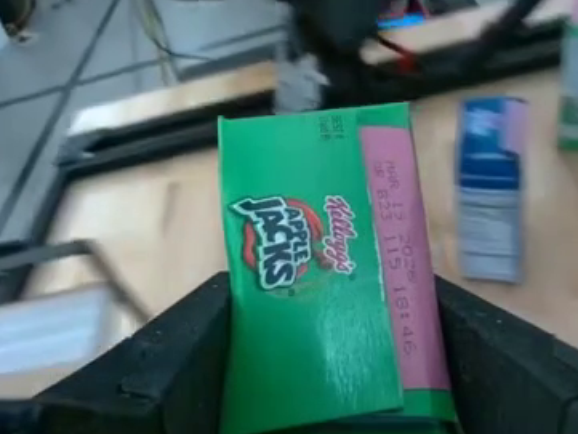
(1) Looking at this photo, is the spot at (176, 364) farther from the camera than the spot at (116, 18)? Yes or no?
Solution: no
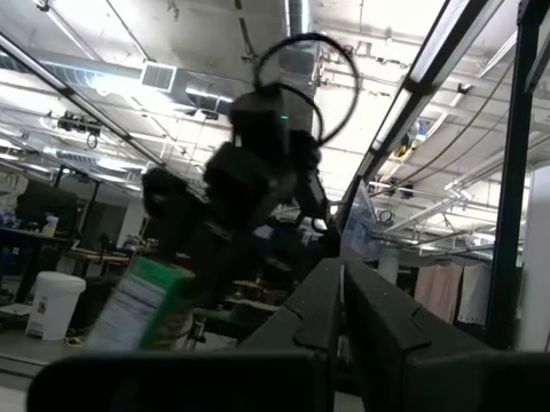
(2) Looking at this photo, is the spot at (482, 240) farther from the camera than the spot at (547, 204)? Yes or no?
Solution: yes
